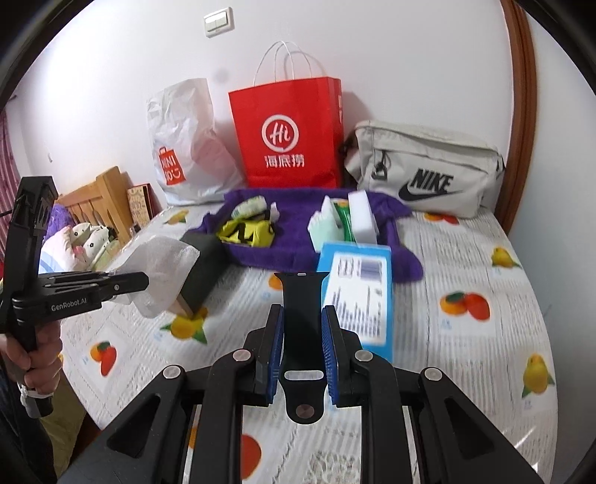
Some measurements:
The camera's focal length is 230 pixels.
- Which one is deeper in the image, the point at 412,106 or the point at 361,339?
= point at 412,106
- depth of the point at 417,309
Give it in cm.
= 27.0
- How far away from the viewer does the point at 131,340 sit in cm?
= 25.8
